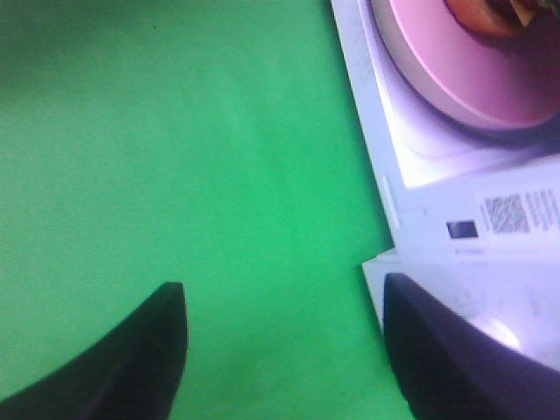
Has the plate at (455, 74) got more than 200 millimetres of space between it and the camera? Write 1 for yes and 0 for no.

1

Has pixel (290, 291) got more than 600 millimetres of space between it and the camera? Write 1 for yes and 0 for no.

0

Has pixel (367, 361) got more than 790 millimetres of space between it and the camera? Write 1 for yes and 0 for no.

0

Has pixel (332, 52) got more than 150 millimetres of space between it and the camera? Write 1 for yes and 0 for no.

1

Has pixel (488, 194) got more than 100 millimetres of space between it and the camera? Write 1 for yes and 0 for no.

1

